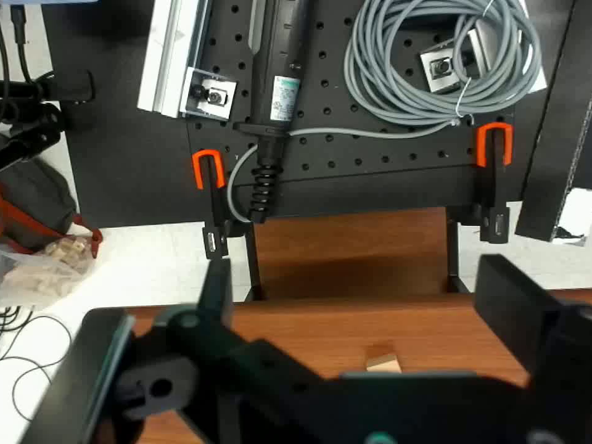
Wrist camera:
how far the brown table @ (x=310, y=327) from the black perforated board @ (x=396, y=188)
6.5 in

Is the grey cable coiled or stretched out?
The grey cable is mostly coiled up in a loop.

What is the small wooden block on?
The small wooden block is on the brown wooden surface.

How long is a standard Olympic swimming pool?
An Olympic swimming pool is 50 metres long.

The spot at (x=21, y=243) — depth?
51.0 in

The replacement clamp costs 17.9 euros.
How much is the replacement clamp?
17.9 euros

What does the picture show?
A robot gripper hovers over a brown wooden surface with a small wooden block, near a black perforated board holding a coiled grey cable, a black handheld tool and two orange-tipped clamps.

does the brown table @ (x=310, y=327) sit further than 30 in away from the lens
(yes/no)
no

